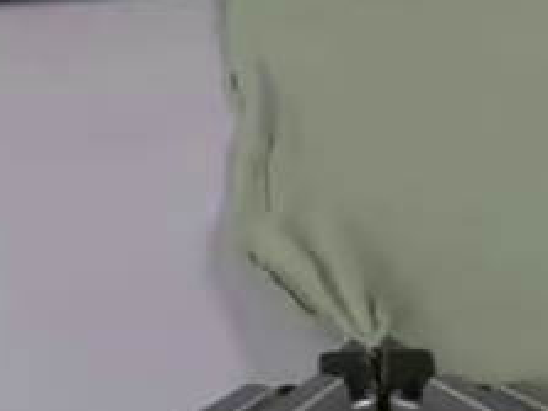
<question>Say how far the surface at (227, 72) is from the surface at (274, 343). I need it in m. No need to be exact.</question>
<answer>0.22 m</answer>
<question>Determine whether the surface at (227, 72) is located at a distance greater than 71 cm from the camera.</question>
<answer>no</answer>
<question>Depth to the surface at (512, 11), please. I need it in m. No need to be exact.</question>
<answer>0.50 m</answer>
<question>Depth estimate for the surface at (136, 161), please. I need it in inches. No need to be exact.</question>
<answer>15 in</answer>
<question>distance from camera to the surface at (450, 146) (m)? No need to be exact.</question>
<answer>0.37 m</answer>
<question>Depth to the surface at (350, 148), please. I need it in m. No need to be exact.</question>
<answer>0.37 m</answer>
